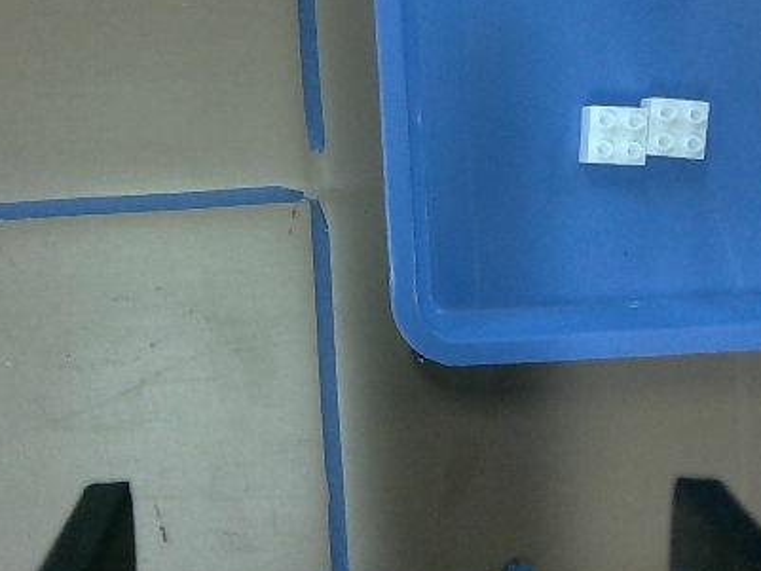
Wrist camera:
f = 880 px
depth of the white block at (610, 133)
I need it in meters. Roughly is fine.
0.49 meters

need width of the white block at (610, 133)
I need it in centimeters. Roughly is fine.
4 centimeters

